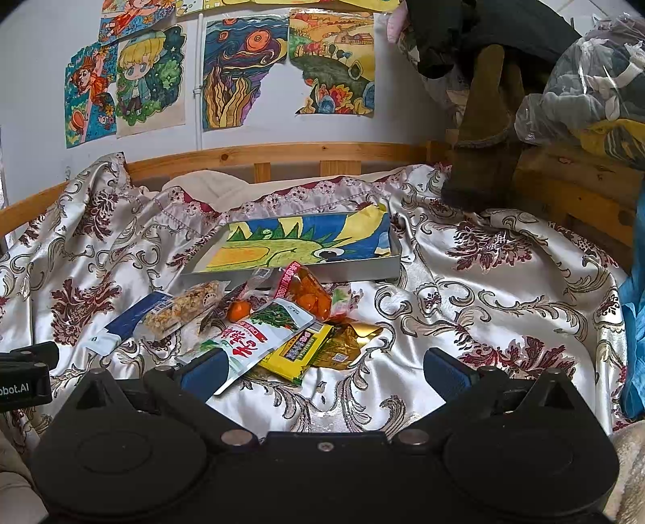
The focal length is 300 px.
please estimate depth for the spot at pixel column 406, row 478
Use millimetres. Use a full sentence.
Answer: The estimated depth of the spot at pixel column 406, row 478 from the camera is 44 mm.
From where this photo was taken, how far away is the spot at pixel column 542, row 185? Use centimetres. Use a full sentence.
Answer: From where the picture was taken, the spot at pixel column 542, row 185 is about 45.2 cm away.
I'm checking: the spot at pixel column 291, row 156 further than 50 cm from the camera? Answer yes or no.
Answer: Yes
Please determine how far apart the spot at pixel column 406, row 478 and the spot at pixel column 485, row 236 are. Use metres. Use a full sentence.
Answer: The 3D distance between the spot at pixel column 406, row 478 and the spot at pixel column 485, row 236 comes to 0.543 m.
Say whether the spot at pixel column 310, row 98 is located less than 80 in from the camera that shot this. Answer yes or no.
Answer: Yes
